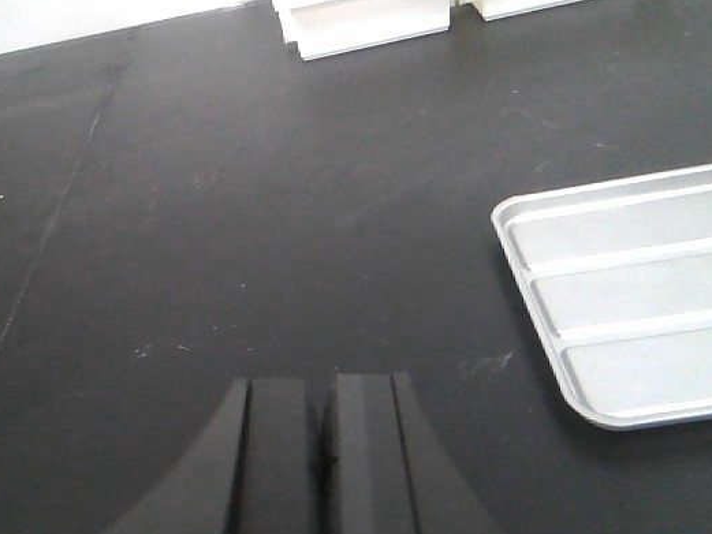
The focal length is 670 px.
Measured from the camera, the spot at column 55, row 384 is 32.0 centimeters away.
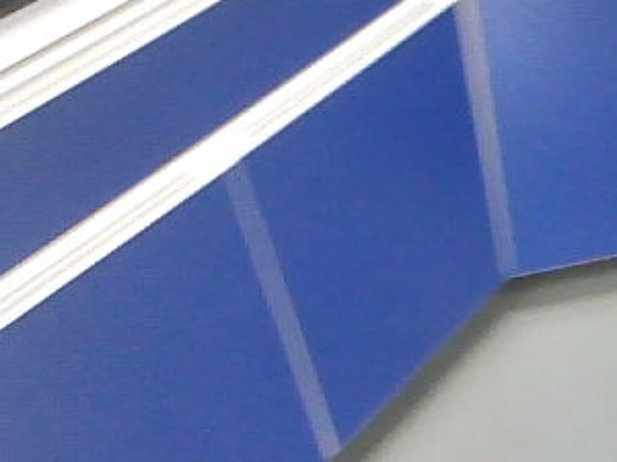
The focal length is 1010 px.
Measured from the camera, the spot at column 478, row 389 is 134.6 centimeters away.
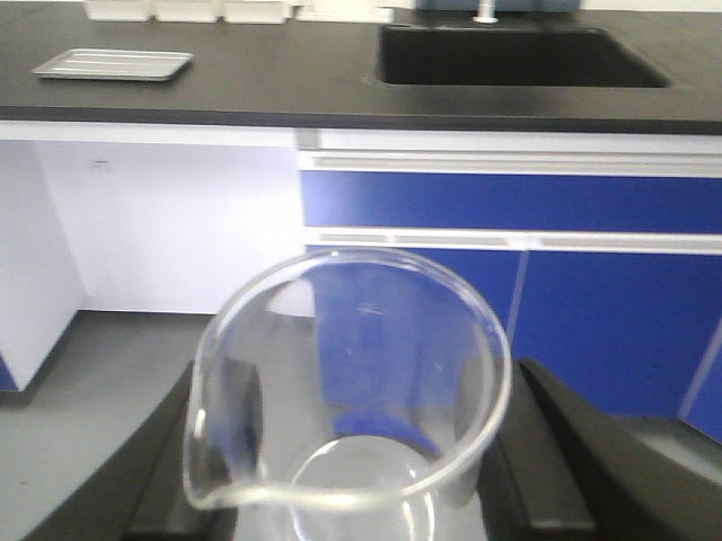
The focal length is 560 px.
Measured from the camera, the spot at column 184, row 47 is 113.8 centimeters away.
